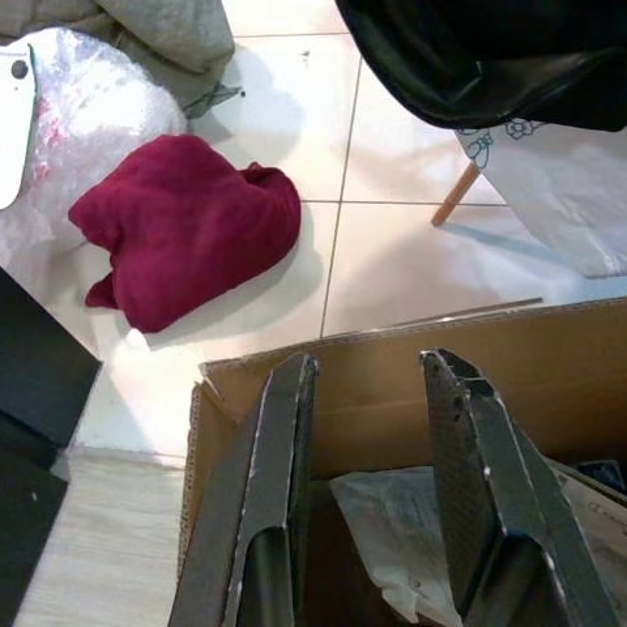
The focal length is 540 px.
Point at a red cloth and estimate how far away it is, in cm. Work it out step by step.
Position in the image: (188, 225)
Endpoints: (136, 151), (218, 294)
Apparent span = √((218 - 136)² + (294 - 151)²) = 165 px
Real span ≈ 24.1 cm
Distance = focal length × real span / apparent span = 540 × 24.1 / 165 = 78.9 cm
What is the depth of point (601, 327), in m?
0.34
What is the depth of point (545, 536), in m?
0.06
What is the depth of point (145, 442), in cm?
74.8
